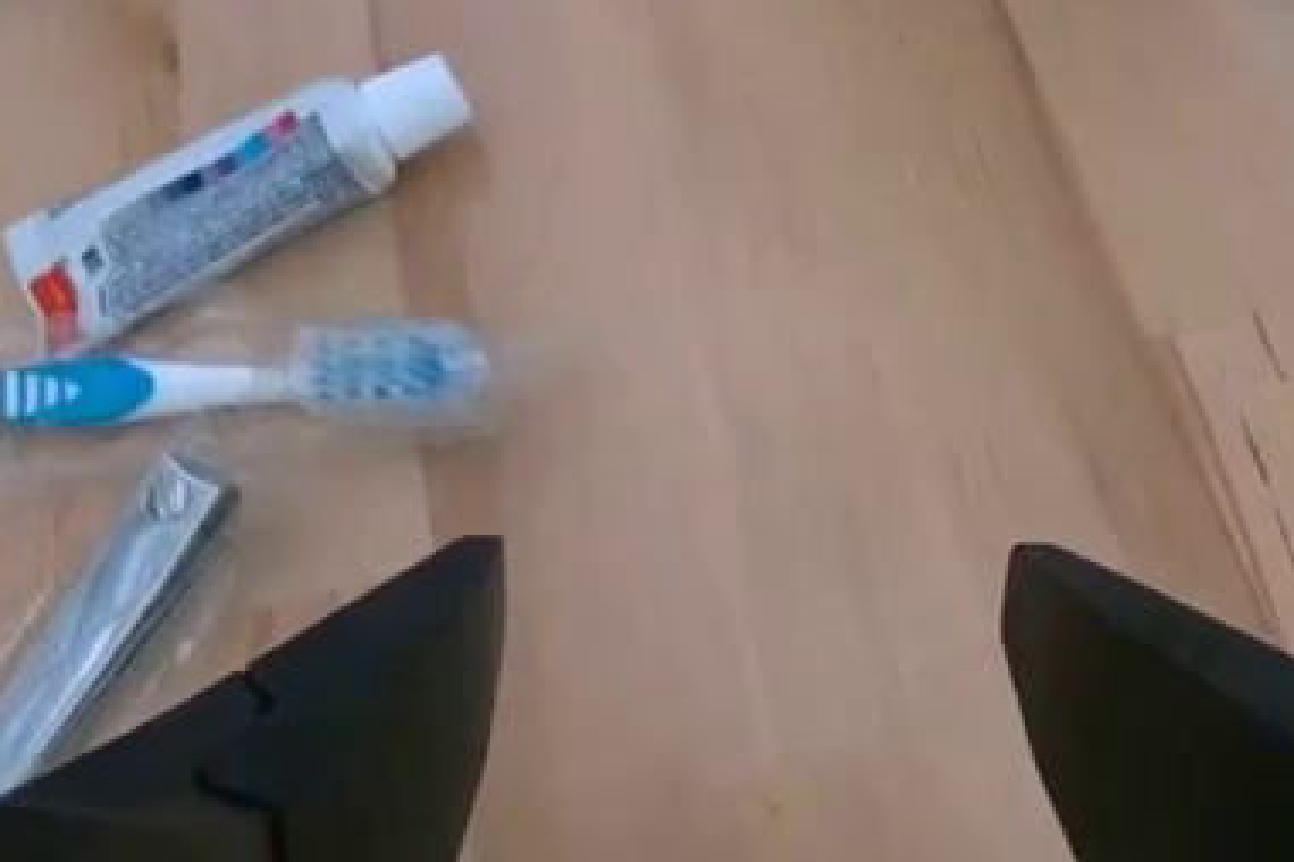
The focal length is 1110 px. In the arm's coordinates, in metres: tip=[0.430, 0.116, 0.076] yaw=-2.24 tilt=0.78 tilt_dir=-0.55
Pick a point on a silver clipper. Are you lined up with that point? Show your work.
Silver clipper: at (107, 628)
Spot straight below the gripper: (793, 707)
Error right in the picture ≈ -0.119 m
Error up in the picture ≈ 0.014 m
Picture right, in the arm's axes = (cos(yaw), sin(yaw)) = (cos(-2.24), sin(-2.24)) = (-0.620, -0.784)
Picture up, in the arm's axes = (-sin(yaw), cos(yaw)) = (0.784, -0.620)
Move = error right * picture right + error up * picture up = -0.119 * (-0.620, -0.784) + 0.014 * (0.784, -0.620) = (0.085, 0.085) m
New position = tip + move = (0.430, 0.116) + (0.085, 0.085) = (0.515, 0.201) m
Length of the move = sqrt(0.085^2 + 0.085^2) = 0.120 m
Lined up (within 0.02 m)? 0.120 >= 0.02, so no
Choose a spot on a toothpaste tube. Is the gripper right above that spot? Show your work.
Toothpaste tube: at (243, 182)
Spot straight below the gripper: (793, 707)
Error right in the picture ≈ -0.106 m
Error up in the picture ≈ 0.101 m
Picture right, in the arm's axes = (cos(yaw), sin(yaw)) = (cos(-2.24), sin(-2.24)) = (-0.620, -0.784)
Picture up, in the arm's axes = (-sin(yaw), cos(yaw)) = (0.784, -0.620)
Move = error right * picture right + error up * picture up = -0.106 * (-0.620, -0.784) + 0.101 * (0.784, -0.620) = (0.145, 0.020) m
New position = tip + move = (0.430, 0.116) + (0.145, 0.020) = (0.575, 0.136) m
Length of the move = sqrt(0.145^2 + 0.020^2) = 0.146 m
Lined up (within 0.02 m)? 0.146 >= 0.02, so no
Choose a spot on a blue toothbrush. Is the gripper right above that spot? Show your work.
Blue toothbrush: at (107, 393)
Spot straight below the gripper: (793, 707)
Error right in the picture ≈ -0.129 m
Error up in the picture ≈ 0.059 m
Picture right, in the arm's axes = (cos(yaw), sin(yaw)) = (cos(-2.24), sin(-2.24)) = (-0.620, -0.784)
Picture up, in the arm's axes = (-sin(yaw), cos(yaw)) = (0.784, -0.620)
Move = error right * picture right + error up * picture up = -0.129 * (-0.620, -0.784) + 0.059 * (0.784, -0.620) = (0.126, 0.065) m
New position = tip + move = (0.430, 0.116) + (0.126, 0.065) = (0.556, 0.181) m
Length of the move = sqrt(0.126^2 + 0.065^2) = 0.142 m
Lined up (within 0.02 m)? 0.142 >= 0.02, so no
